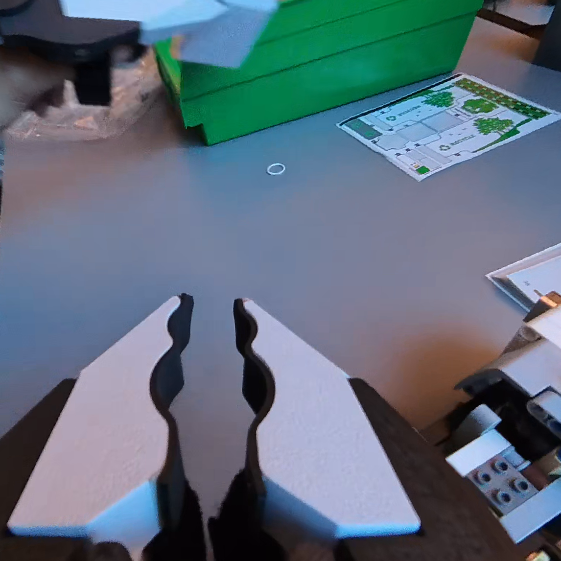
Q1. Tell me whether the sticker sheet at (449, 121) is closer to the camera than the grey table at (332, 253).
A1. no

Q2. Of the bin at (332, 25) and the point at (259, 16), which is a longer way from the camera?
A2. the bin at (332, 25)

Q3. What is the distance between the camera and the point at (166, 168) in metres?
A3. around 0.399 m

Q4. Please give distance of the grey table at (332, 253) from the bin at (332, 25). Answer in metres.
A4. around 0.211 m

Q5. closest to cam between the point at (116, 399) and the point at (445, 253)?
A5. the point at (116, 399)

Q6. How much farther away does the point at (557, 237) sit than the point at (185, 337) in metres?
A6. around 0.177 m

